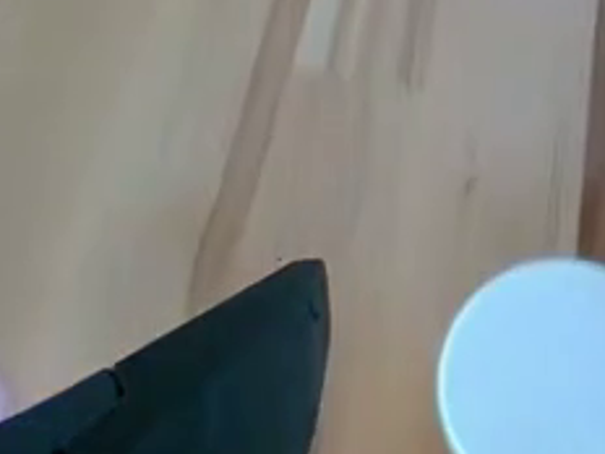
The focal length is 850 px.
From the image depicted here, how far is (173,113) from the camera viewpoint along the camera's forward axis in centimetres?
25.1

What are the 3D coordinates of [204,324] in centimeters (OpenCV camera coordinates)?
(-0.9, 1.0, 9.0)

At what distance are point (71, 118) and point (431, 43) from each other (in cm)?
10.3

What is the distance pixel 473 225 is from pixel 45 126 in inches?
4.80

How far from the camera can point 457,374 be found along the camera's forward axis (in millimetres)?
145

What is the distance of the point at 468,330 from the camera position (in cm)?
14.7

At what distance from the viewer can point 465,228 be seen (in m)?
0.224

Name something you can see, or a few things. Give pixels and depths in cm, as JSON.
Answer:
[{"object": "white cap", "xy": [569, 387], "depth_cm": 14.2}]

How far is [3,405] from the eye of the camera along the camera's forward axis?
0.739 feet

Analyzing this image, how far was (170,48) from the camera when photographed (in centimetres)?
25.9

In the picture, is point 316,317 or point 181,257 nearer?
point 316,317

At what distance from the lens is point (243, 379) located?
0.083m

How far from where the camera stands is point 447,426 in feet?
0.466

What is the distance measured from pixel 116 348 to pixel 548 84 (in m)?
0.136

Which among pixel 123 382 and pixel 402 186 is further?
pixel 402 186

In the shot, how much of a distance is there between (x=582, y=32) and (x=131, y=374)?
20.3cm

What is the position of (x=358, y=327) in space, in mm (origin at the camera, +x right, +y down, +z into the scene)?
(15, 25, 219)

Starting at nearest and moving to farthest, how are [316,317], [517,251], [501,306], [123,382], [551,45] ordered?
[123,382] < [316,317] < [501,306] < [517,251] < [551,45]
